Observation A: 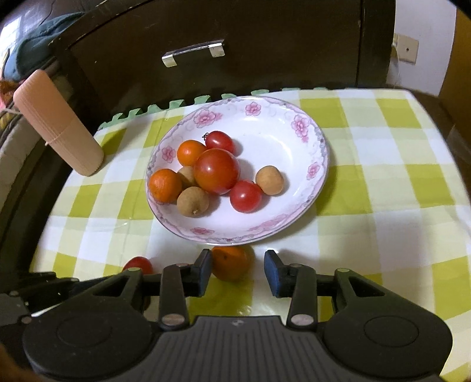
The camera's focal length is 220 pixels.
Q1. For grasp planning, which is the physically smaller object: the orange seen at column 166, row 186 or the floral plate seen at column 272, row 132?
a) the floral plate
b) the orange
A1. b)

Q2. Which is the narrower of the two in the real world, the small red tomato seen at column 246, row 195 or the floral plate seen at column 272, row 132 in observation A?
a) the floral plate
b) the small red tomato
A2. b)

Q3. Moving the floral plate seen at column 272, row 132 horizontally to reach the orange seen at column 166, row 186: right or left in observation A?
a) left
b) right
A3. a)

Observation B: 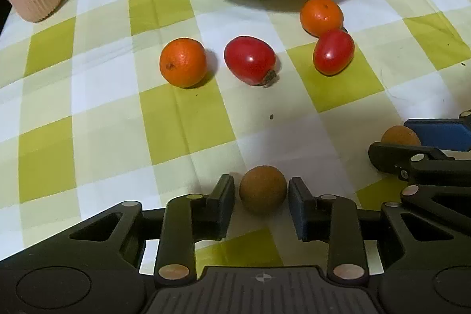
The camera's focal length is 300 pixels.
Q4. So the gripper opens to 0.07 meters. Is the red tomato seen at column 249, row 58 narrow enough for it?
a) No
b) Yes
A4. b)

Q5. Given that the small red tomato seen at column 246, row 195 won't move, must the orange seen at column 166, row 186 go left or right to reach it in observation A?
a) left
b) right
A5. b)

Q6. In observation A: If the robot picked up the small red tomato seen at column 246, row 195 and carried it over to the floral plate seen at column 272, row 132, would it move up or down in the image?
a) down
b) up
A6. b)

